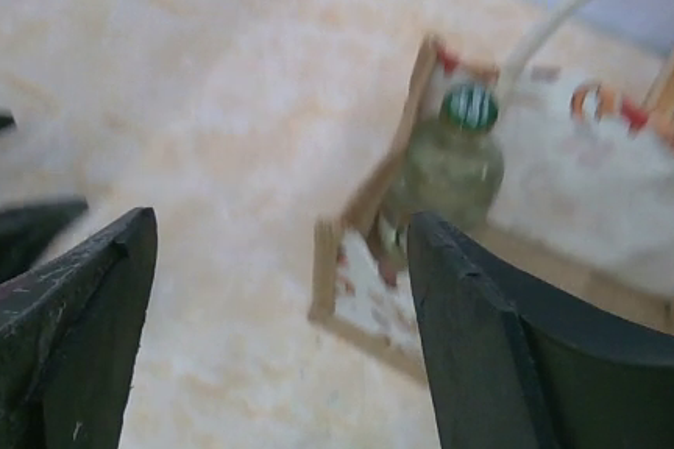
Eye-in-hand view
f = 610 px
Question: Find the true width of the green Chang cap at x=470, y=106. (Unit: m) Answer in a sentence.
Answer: To grasp the green Chang cap at x=470, y=106, the gripper must open about 0.027 meters.

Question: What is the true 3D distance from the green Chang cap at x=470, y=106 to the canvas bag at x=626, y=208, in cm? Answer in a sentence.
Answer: Measured in 3D, the distance from the green Chang cap at x=470, y=106 to the canvas bag at x=626, y=208 is 14.4 centimeters.

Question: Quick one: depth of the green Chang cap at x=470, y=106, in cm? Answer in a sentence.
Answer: In this image, the depth of the green Chang cap at x=470, y=106 is roughly 29.7 centimeters.

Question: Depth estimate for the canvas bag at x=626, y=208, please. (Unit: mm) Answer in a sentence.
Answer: Measured from the camera, the canvas bag at x=626, y=208 is 365 millimeters away.

